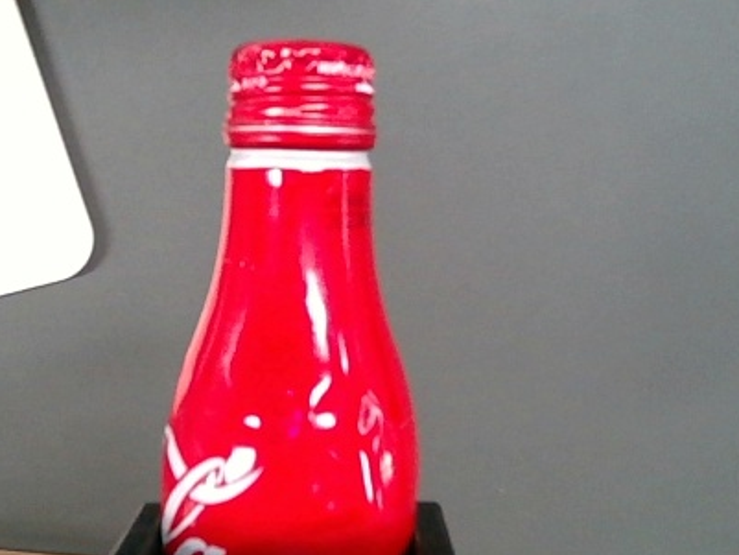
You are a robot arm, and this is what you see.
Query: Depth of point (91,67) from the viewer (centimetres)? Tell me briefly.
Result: Approximately 50 cm.
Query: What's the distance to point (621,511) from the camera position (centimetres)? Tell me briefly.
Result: Somewhere near 62 cm.
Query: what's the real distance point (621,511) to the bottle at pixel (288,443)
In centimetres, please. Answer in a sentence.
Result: I get 58 cm.
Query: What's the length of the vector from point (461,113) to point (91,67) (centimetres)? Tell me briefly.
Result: Looks like 27 cm.
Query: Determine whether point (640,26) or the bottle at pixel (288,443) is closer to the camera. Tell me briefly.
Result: Going with the bottle at pixel (288,443).
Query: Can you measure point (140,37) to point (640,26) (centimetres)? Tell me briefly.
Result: Around 36 cm.
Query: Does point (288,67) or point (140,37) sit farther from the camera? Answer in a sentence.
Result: It would be point (140,37).
